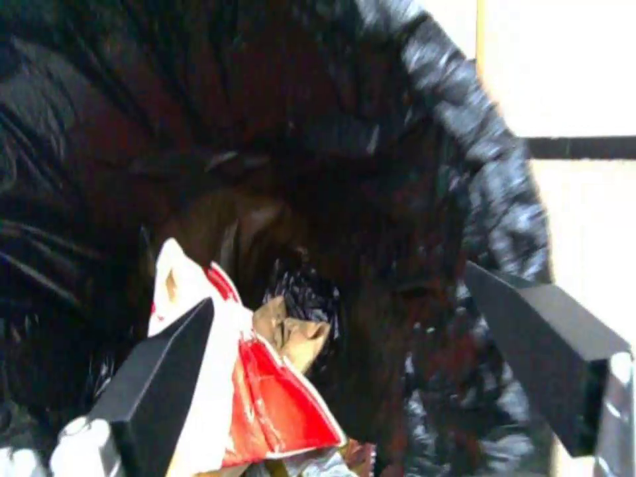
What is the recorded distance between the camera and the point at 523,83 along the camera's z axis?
77.8 centimetres
